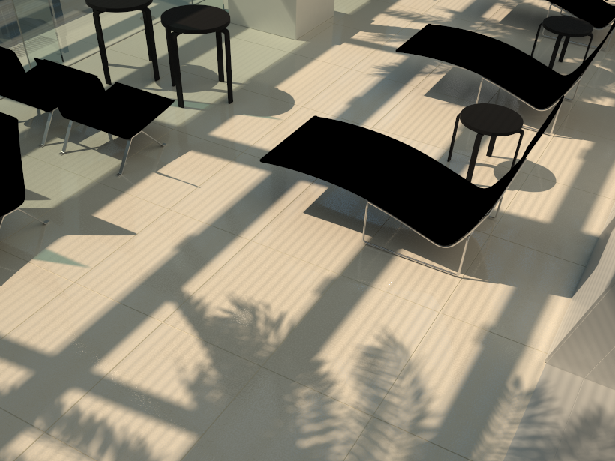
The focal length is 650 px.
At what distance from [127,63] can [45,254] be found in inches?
140

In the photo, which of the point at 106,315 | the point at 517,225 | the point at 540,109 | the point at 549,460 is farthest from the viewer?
the point at 540,109

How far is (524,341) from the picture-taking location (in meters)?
4.55

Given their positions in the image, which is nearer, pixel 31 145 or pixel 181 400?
pixel 181 400

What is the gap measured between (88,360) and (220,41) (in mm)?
4311

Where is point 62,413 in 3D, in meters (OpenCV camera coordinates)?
(-1.51, 1.11, 3.89)

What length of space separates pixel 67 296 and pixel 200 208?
1.44 m

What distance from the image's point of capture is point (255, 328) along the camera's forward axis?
4560mm

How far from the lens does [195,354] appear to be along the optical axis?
4.33 meters

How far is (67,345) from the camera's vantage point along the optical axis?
4.36 meters

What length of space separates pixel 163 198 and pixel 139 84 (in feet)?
7.47

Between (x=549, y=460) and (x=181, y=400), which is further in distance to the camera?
(x=181, y=400)

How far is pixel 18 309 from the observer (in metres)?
4.64

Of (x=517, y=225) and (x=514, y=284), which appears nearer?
(x=514, y=284)

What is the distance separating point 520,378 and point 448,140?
3209 mm

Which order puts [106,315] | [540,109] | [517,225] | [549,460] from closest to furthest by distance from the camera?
[549,460]
[106,315]
[517,225]
[540,109]

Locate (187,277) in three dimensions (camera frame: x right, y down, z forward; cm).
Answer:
(-91, 36, 499)

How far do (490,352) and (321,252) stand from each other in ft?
5.19

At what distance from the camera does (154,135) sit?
265 inches

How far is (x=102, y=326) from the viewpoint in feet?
14.9

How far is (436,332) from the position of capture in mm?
4593

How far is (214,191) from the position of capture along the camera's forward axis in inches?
235

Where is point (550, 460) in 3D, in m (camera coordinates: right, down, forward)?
(1.46, 1.35, 3.71)
